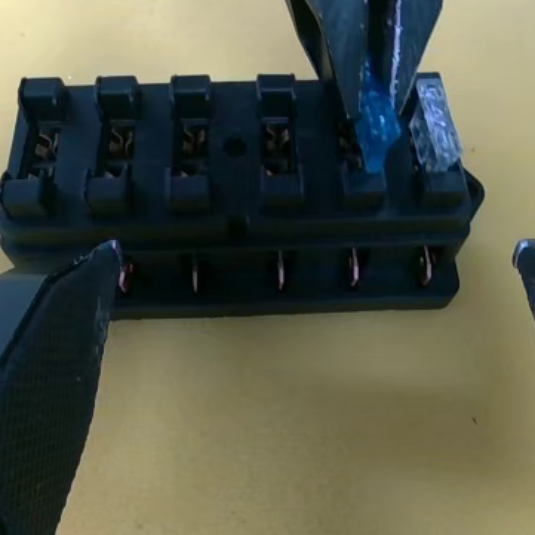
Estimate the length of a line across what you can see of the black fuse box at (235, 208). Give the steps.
Actual size ~ 4.7 cm
Opposite edges: (233, 84), (237, 315)
Size in the image = sqrt((237 - 233)**2 + (315 - 84)**2) = 231 px
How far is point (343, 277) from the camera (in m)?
0.115
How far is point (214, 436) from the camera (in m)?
0.107
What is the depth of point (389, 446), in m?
0.106
